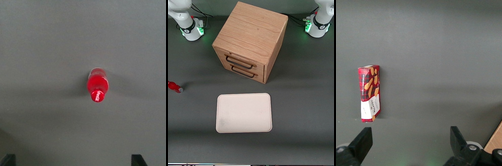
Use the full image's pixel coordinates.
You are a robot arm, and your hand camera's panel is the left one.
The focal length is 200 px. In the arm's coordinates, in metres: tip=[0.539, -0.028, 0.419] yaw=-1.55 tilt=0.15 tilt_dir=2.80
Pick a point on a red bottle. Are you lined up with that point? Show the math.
Red bottle: at (97, 85)
Spot straight below the gripper: (88, 69)
Error right in the image: about 0.025 m
Error up in the image: about -0.011 m
Image right, in the arm's axes = (cos(yaw), sin(yaw)) = (cos(-1.55), sin(-1.55)) = (0.021, -1.000)
Image up, in the arm's axes = (-sin(yaw), cos(yaw)) = (1.000, 0.021)
Move = error right * image right + error up * image up = 0.025 * (0.021, -1.000) + (-0.011) * (1.000, 0.021) = (-0.010, -0.025) m
Goal = tip + move = (0.539, -0.028) + (-0.010, -0.025) = (0.529, -0.053) m
Distance to move = sqrt((-0.010)^2 + (-0.025)^2) = 0.027 m
Lined up (within 0.02 m)? 0.027 >= 0.02, so no
